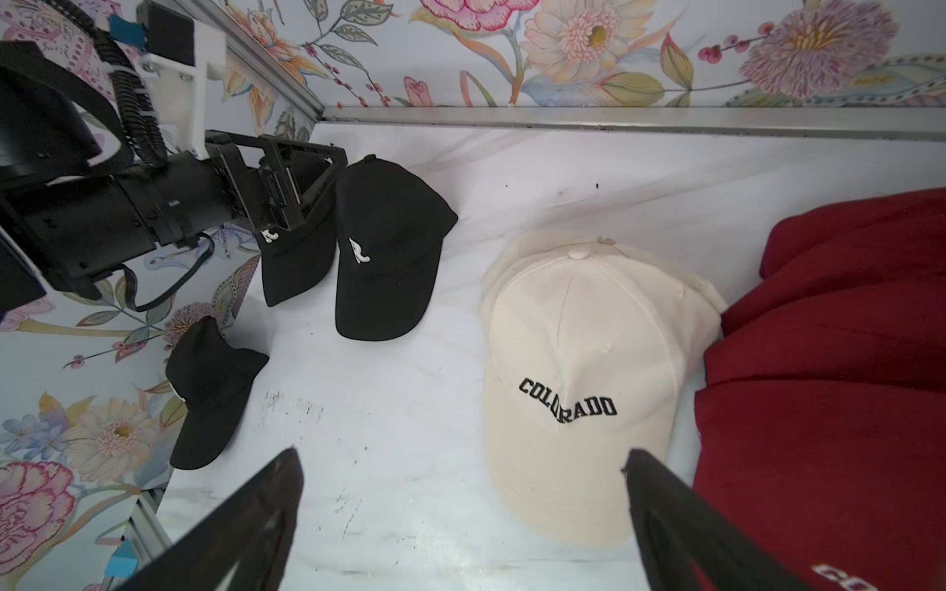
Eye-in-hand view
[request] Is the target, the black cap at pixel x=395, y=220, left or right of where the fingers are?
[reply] Hmm, left.
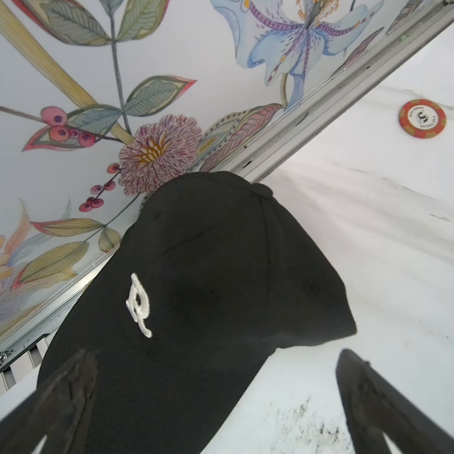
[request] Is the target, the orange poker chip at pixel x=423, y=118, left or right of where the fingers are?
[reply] Hmm, right.
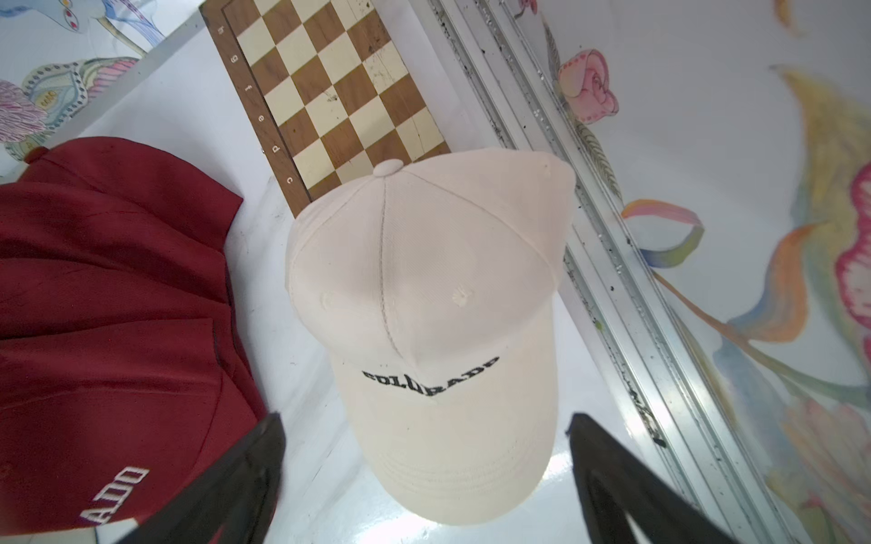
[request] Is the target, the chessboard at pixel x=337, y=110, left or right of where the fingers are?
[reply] Hmm, left.
